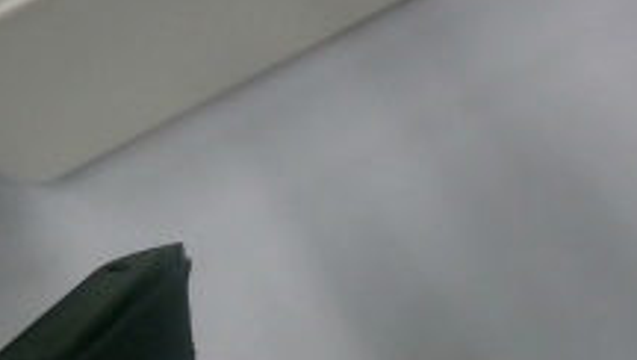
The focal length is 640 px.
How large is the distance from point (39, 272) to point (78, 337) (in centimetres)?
19.9

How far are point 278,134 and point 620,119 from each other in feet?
0.460

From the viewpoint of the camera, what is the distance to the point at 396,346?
22.9 cm

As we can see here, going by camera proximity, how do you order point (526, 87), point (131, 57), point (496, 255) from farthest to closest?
point (526, 87) → point (496, 255) → point (131, 57)

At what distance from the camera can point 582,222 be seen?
0.793ft

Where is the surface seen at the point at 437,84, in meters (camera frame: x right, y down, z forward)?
(0.050, -0.039, 0.268)

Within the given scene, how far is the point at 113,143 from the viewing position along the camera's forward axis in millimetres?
253

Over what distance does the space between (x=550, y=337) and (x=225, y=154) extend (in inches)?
5.68

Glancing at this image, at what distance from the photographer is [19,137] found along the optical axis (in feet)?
0.725

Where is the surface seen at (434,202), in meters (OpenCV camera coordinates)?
(0.046, 0.009, 0.249)

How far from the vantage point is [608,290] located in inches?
9.10

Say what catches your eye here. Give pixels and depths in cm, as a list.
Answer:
- tub (143, 16): 20.3 cm

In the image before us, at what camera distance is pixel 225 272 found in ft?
0.803

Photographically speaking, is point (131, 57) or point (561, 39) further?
point (561, 39)

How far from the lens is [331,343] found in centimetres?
23.2

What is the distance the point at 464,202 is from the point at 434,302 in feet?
0.137

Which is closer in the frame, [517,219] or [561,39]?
[517,219]

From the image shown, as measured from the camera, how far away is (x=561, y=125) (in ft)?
0.845
